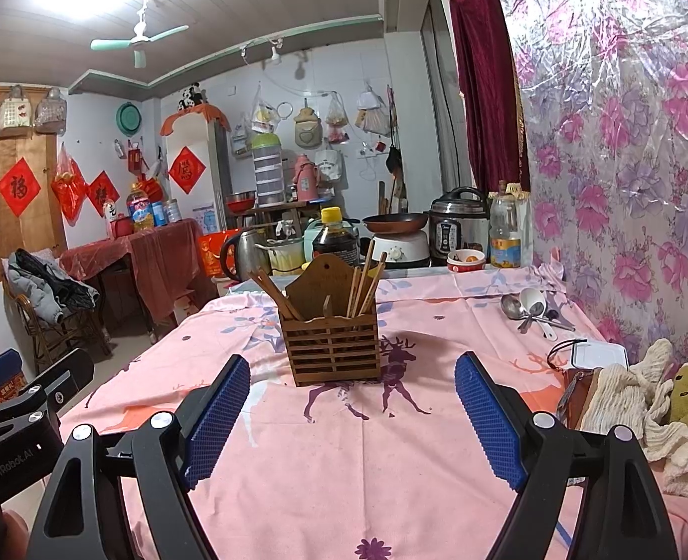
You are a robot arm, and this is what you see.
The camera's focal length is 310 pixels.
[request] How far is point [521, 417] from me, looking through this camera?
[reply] The distance between the lens and point [521, 417] is 2.6 in.
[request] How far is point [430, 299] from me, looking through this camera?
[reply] The distance between the lens and point [430, 299] is 29.1 in.
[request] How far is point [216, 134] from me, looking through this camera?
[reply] The distance between the lens and point [216, 134] is 95.2 in.
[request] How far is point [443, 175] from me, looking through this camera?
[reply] The distance between the lens and point [443, 175] is 90.4 in.
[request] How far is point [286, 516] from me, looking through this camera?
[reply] The distance between the lens and point [286, 516] is 9.5 in.
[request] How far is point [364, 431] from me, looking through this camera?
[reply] The distance between the lens and point [364, 431] is 14.2 in.
